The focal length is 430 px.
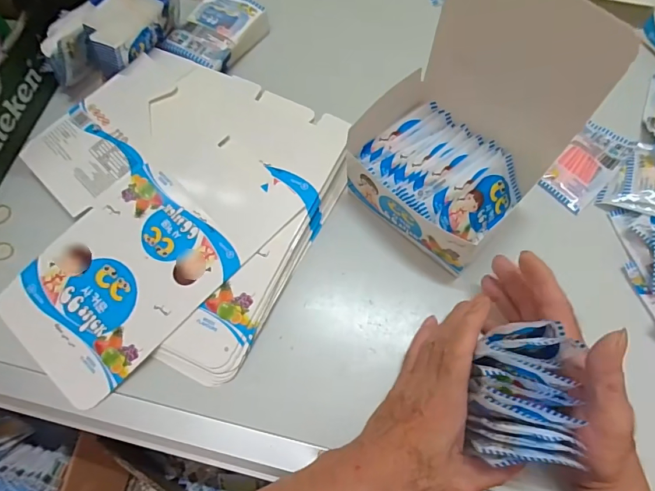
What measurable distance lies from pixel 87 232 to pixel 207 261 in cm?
11.3

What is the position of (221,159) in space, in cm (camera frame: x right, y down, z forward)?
(-9.7, -7.9, 41.3)

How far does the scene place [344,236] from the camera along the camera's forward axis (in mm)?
418

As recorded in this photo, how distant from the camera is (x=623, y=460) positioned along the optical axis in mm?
247

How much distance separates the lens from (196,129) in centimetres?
42.8

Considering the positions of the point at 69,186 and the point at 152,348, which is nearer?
the point at 152,348

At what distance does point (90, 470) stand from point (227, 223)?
2.384 feet

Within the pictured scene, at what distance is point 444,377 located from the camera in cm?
29.0

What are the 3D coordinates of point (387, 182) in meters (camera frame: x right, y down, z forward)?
(0.056, -0.056, 0.386)

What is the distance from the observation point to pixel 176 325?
37.6 cm

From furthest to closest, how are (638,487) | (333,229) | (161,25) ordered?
1. (161,25)
2. (333,229)
3. (638,487)

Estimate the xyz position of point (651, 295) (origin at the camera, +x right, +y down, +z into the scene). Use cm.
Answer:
(29.7, 4.5, 36.3)

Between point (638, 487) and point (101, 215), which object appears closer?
point (638, 487)

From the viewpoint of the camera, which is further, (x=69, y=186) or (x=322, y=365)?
(x=69, y=186)

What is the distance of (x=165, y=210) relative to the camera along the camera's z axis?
403mm

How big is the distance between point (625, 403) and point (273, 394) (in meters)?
0.268

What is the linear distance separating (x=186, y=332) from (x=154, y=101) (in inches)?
9.10

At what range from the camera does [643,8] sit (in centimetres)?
47.0

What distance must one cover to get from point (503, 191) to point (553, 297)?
0.425 feet

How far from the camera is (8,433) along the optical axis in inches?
32.34

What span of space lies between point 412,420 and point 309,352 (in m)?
0.120

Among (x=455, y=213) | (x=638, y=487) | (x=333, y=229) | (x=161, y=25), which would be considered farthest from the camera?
(x=161, y=25)

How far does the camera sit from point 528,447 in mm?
252
